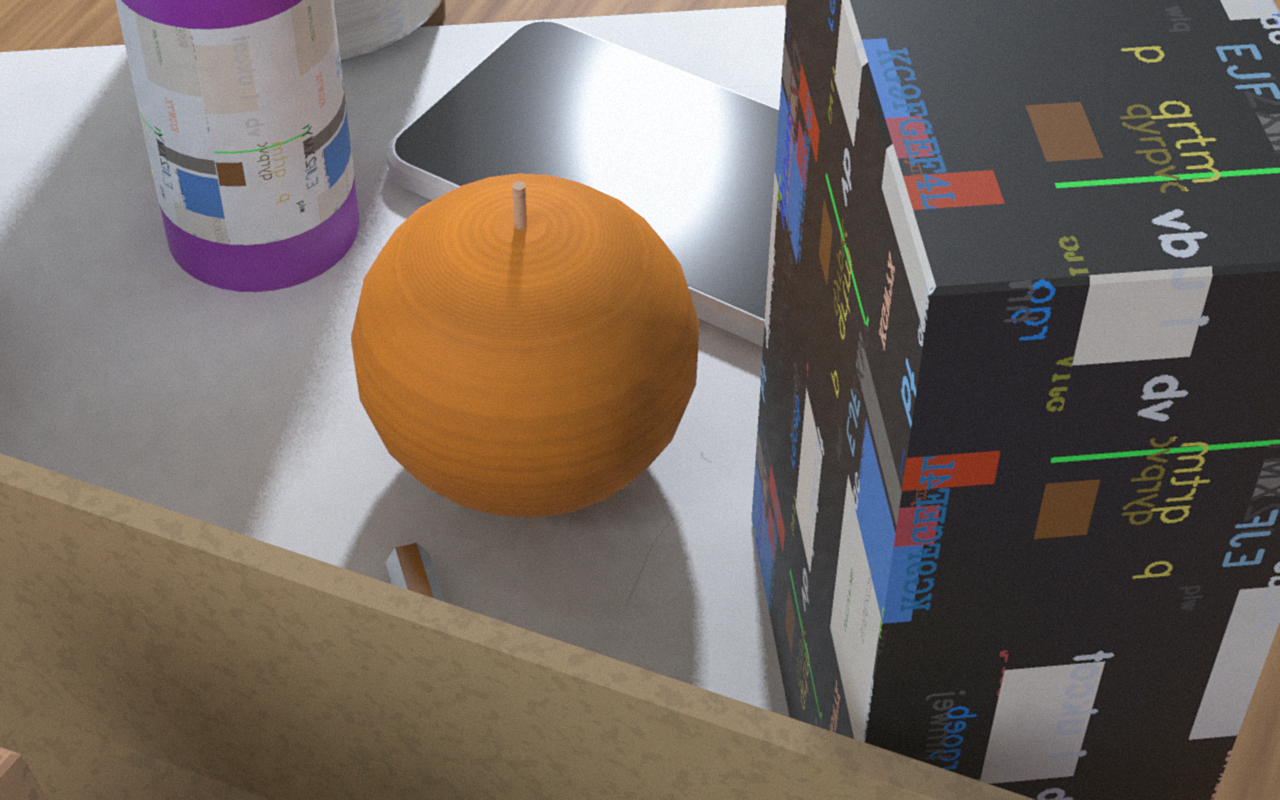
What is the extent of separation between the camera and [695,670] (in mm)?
414

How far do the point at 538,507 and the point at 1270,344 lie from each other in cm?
18.2

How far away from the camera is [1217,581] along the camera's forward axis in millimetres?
303

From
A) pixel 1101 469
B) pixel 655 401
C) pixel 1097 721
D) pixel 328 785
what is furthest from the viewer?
pixel 655 401

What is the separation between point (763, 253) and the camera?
1.594ft

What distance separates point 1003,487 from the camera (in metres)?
0.282

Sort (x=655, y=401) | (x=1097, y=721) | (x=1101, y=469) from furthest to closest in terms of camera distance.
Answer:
(x=655, y=401) > (x=1097, y=721) > (x=1101, y=469)

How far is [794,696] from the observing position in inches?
15.59

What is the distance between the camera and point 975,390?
0.878 feet

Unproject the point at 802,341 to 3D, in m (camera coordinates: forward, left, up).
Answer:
(0.355, -0.028, 0.010)

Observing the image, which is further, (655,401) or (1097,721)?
(655,401)

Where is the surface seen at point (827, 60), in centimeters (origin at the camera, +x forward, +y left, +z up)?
(31.1, -2.8, 5.1)

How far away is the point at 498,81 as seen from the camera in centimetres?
53.0

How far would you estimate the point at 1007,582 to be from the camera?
0.977 ft

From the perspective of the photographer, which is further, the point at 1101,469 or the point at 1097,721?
the point at 1097,721

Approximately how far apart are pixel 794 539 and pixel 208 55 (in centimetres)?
16.4

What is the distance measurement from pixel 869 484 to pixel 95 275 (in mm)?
251

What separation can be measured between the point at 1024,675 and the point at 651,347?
118 millimetres

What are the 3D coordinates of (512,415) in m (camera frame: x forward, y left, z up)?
(0.397, 0.024, -0.003)

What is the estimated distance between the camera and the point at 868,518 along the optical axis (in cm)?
30.6

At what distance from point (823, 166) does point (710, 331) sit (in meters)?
0.160

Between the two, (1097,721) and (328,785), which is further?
(328,785)

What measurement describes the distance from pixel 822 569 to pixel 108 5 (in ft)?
1.020
